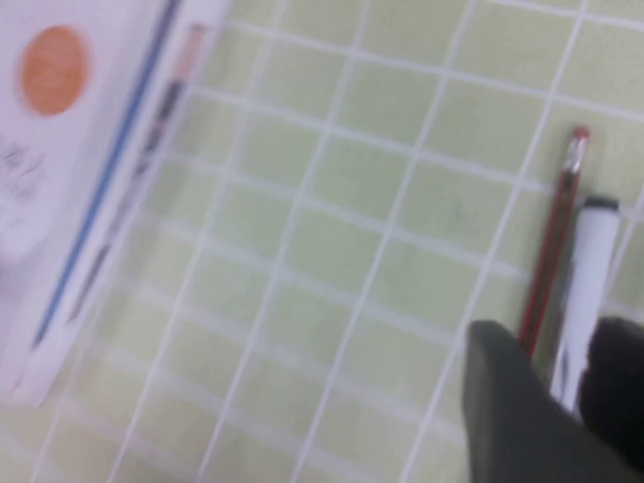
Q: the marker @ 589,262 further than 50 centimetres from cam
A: no
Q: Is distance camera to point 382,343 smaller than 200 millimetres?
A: no
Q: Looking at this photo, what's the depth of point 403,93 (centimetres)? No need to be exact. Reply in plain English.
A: The distance between the lens and point 403,93 is 29 centimetres.
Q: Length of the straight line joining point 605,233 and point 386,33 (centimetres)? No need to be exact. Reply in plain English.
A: The actual distance between point 605,233 and point 386,33 is close to 14 centimetres.
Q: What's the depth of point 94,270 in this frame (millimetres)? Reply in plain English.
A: The distance between the lens and point 94,270 is 346 millimetres.
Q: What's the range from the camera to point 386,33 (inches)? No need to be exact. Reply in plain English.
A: Along the camera's viewing axis, point 386,33 is 12 inches out.
